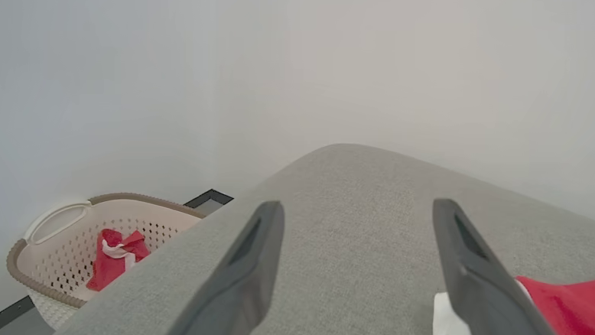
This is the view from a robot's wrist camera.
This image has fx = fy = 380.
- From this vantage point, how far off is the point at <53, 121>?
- 608 mm
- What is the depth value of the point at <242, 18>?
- 710 mm
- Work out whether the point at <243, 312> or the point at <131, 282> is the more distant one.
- the point at <131, 282>
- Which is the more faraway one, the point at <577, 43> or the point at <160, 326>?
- the point at <577, 43>
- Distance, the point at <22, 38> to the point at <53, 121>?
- 127 mm
